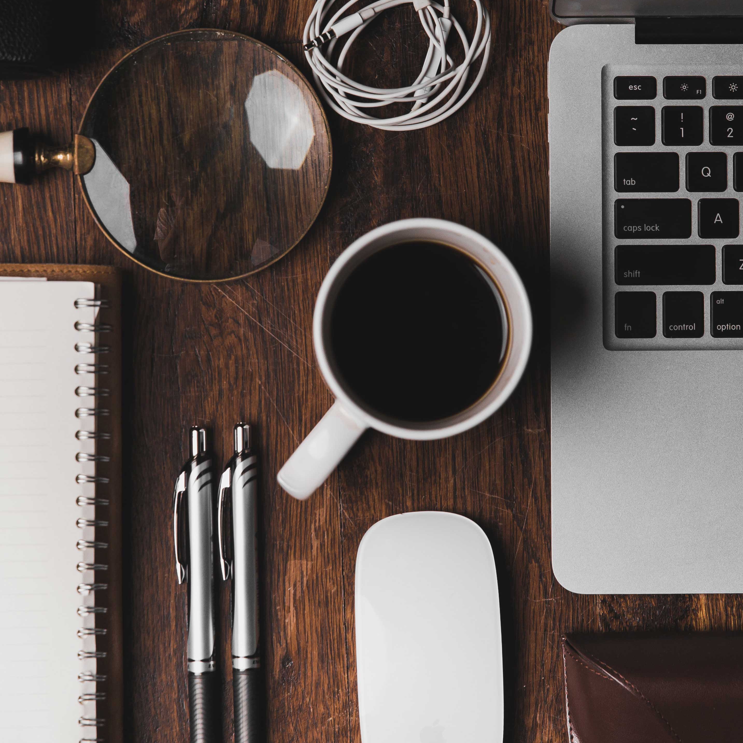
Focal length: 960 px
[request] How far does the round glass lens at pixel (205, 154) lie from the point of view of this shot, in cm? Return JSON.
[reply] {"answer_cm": 38.6}
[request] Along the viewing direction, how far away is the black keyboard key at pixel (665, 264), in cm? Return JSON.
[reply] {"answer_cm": 37.1}
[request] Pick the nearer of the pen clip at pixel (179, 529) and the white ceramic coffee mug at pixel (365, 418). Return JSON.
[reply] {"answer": "white ceramic coffee mug"}
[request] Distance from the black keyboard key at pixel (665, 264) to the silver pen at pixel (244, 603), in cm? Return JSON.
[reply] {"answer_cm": 21.1}
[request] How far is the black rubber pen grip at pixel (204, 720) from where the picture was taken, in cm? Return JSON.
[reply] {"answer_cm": 37.9}
